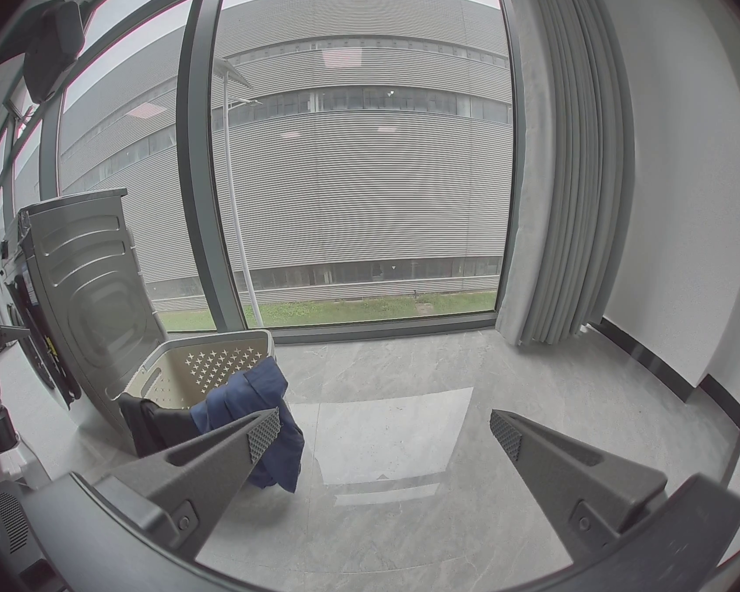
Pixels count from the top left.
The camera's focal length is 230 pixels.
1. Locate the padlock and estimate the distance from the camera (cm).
I can't spot any padlock.
2. What distance separates pixel (x=354, y=309) from the camera? Reply in plain English.
Pixel (x=354, y=309) sits about 116.4cm away.
3. Where in the image do you see the pale curtain, and how far from the camera (in cm)?
(x=561, y=181), 65.5cm
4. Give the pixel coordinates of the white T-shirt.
I can't tell, because I don't see any white T-shirt.
5. Can the camera see the beige laundry basket right now? (yes/no)
Yes
6. Tell me the distance between the blue garment near (x=250, y=400) and pixel (x=454, y=270). Reply in plain English.
It's about 104.3cm.
7. Where along the depth axis is pixel (x=414, y=423), counting from the camera? Reply in plain English.
It's 67.5cm away.
